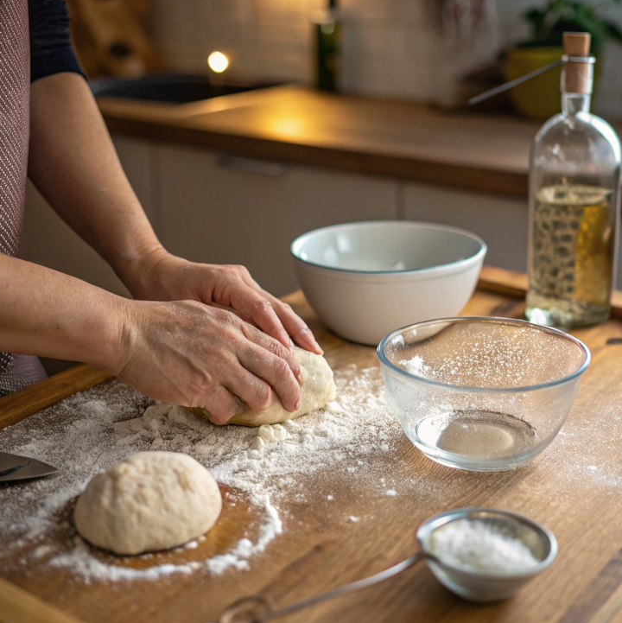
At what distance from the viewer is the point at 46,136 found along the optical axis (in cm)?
113

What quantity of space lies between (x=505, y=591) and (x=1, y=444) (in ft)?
1.69

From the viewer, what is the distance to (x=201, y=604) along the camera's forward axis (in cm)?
58

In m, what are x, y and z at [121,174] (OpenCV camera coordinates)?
(-0.27, -0.20, 1.14)

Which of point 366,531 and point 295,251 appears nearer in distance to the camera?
point 366,531

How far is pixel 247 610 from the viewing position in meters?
0.56

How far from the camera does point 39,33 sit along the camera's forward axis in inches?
44.7

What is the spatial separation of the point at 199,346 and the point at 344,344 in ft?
0.98

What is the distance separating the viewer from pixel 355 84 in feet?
8.59

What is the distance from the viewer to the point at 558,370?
2.77 feet

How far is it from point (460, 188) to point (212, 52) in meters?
1.53

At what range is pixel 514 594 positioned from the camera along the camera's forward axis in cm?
58

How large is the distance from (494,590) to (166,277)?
1.95 feet

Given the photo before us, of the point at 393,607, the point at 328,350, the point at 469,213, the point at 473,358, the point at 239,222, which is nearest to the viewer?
the point at 393,607

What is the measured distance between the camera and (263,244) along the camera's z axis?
2125mm

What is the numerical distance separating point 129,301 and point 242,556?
30cm

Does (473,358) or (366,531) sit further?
(473,358)

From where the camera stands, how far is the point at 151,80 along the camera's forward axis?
2.77 m

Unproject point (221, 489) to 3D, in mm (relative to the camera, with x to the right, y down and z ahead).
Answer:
(-82, 164, 732)

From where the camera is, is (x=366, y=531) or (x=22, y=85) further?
(x=22, y=85)

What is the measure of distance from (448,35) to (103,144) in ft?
4.64

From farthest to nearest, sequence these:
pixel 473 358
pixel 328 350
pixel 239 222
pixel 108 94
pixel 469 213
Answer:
pixel 108 94 → pixel 239 222 → pixel 469 213 → pixel 328 350 → pixel 473 358

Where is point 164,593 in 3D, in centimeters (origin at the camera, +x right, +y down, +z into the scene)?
(-11, 21, 59)
